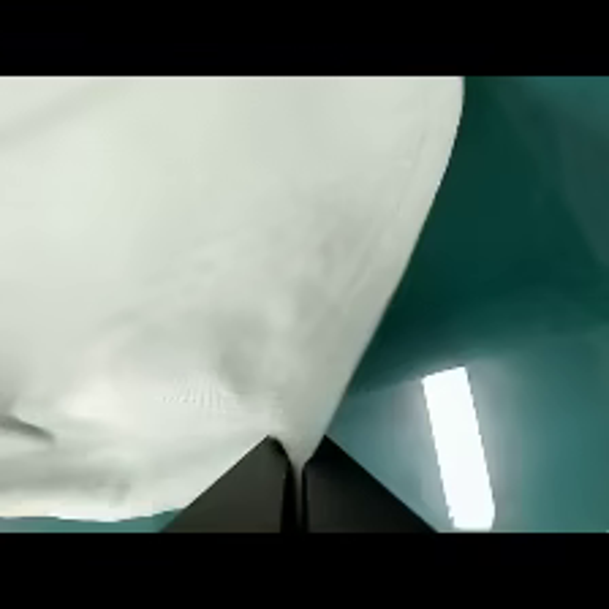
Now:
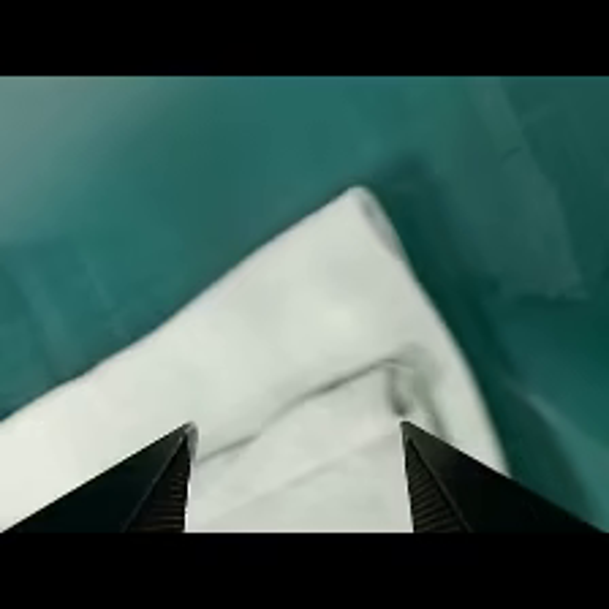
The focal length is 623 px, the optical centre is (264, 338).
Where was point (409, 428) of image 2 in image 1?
on the gripper
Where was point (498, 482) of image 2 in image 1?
on the gripper
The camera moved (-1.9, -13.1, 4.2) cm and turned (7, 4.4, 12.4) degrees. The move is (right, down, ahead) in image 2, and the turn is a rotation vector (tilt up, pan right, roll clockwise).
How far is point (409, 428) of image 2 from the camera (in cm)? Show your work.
Match in image 1: it moves with the camera, so can't triangulate
Estimated depth ≈ 18.8 cm
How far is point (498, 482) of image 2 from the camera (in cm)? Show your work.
Match in image 1: it moves with the camera, so can't triangulate
Estimated depth ≈ 14.6 cm
